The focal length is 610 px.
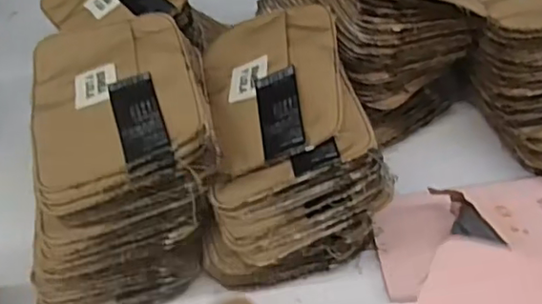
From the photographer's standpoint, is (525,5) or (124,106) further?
(525,5)

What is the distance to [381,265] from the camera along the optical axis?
50.5cm

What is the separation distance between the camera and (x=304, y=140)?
1.464 ft

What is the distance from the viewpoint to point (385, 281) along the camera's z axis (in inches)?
19.43

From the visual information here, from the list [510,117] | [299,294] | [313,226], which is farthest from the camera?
[510,117]

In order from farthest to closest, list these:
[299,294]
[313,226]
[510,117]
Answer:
[510,117] > [299,294] > [313,226]

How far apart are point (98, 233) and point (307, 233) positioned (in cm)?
15.4

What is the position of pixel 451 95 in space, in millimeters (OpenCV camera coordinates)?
(193, -60, 656)

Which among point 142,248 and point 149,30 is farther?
point 149,30

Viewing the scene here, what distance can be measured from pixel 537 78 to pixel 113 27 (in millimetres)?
385

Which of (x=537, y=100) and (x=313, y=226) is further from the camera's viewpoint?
(x=537, y=100)

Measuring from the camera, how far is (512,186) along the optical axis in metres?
0.55

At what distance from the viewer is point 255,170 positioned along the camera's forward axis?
1.504 ft

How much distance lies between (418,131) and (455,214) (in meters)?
0.13

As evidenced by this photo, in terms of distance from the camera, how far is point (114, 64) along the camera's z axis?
0.52 metres

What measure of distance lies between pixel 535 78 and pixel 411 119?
0.410 ft

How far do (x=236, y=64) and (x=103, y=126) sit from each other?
0.461ft

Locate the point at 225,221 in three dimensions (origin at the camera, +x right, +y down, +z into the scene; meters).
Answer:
(-0.034, 0.052, 0.454)

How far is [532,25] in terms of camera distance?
53.3 centimetres

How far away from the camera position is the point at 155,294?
1.603 ft

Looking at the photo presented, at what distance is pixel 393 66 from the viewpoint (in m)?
0.56

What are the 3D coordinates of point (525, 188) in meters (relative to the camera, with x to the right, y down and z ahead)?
(0.229, 0.033, 0.549)

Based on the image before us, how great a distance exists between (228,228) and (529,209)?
0.889ft
